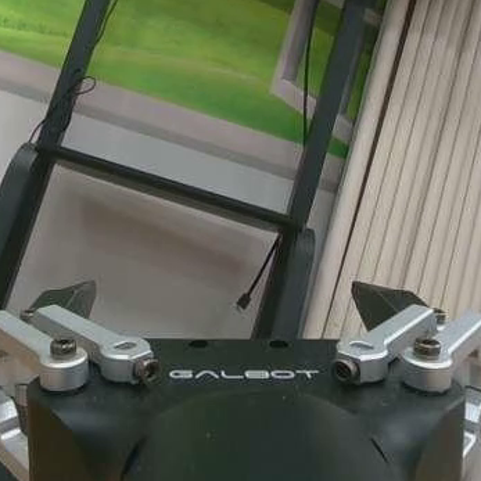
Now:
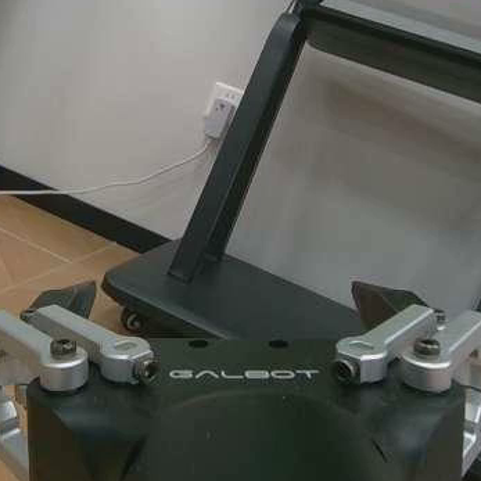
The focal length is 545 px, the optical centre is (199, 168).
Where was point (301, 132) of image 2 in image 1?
[59, 251]
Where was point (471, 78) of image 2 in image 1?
[199, 204]
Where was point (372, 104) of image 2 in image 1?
[126, 219]
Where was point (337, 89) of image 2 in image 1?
[92, 206]
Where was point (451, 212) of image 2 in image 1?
[205, 318]
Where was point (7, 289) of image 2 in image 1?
out of view
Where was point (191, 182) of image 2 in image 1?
out of view
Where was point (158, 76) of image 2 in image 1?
out of view
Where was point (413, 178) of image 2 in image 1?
[169, 288]
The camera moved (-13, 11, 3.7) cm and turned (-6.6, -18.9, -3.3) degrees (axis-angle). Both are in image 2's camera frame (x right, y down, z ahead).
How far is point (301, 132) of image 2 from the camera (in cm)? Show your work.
In image 1: (59, 251)
Lens distortion: small
With the camera's turn undone = (59, 251) rotated by (6.6, 18.9, 3.3) degrees = (240, 183)
Parallax in x = 240 − 301 = -61 px
Pixels from centre = 240 − 199 = 41 px
Depth = (focal length × move right − pixels from centre × move ahead) ÷ parallax = (545 × (-13) − 41 × 3.7) ÷ (-61) = (-7085 − 151.7) ÷ (-61) = -7236.7 ÷ (-61) = 118.6 cm
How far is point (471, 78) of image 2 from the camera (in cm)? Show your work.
In image 1: (199, 204)
Lens distortion: small
With the camera's turn undone = (199, 204) rotated by (6.6, 18.9, 3.3) degrees = (385, 146)
Parallax in x = 385 − 471 = -86 px
Pixels from centre = 385 − 199 = 186 px
Depth = (focal length × move right − pixels from centre × move ahead) ÷ parallax = (545 × (-13) − 186 × 3.7) ÷ (-86) = (-7085 − 688.2) ÷ (-86) = -7773.2 ÷ (-86) = 90.4 cm
